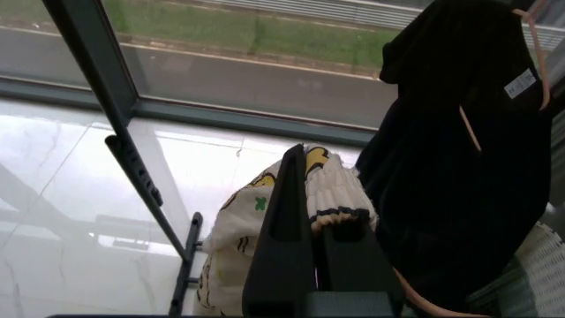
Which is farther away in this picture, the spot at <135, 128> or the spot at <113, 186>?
the spot at <135, 128>
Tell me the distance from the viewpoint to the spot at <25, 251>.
1.06 meters
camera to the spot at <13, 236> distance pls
1.09 meters
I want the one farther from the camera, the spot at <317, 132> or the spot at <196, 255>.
the spot at <317, 132>
